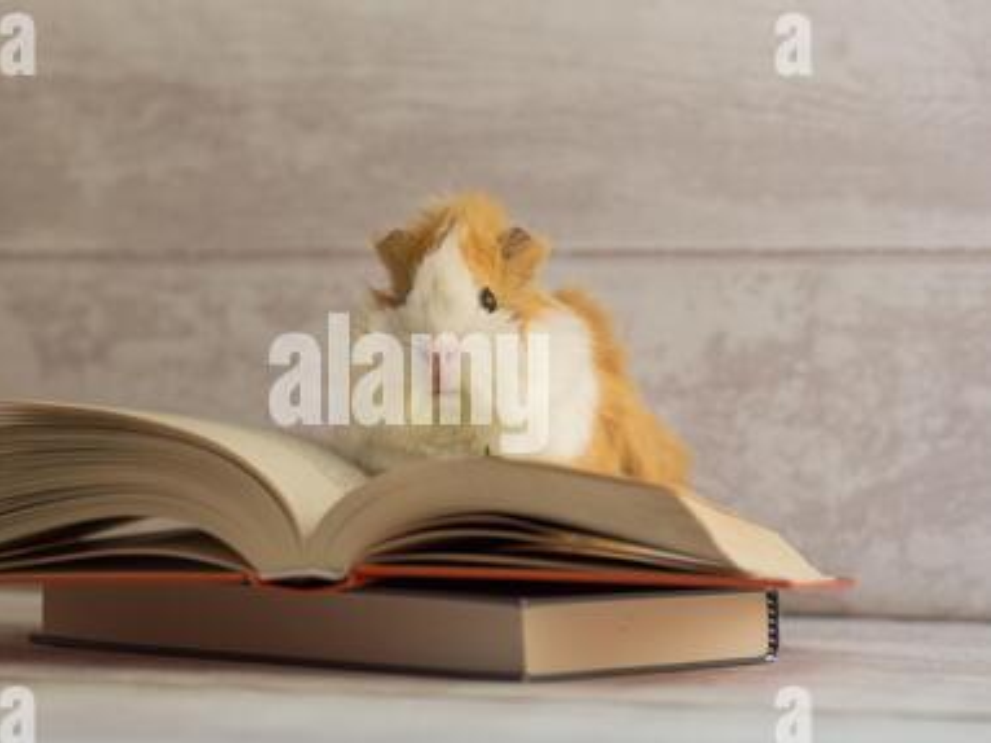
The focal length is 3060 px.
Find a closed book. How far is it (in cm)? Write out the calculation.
Position in the image: (423, 625)
Edges: (45, 620), (774, 635)
Span in the image = √((774 − 45)² + (635 − 620)²) = 729 px
True span ≈ 21.6 cm
Distance from the camera = focal length × true span ÷ span in the image = 3060 × 21.6 ÷ 729 = 90.7 cm
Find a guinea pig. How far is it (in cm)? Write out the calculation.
Position in the image: (495, 304)
Edges: (376, 247), (681, 485)
Span in the image = √((681 − 376)² + (485 − 247)²) = 387 px
True span ≈ 12.7 cm
Distance from the camera = focal length × true span ÷ span in the image = 3060 × 12.7 ÷ 387 = 100.4 cm
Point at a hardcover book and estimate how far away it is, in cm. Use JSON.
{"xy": [301, 511], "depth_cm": 88.9}
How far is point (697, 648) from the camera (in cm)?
91.8
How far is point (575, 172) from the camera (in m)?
1.220
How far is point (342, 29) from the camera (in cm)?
123.6
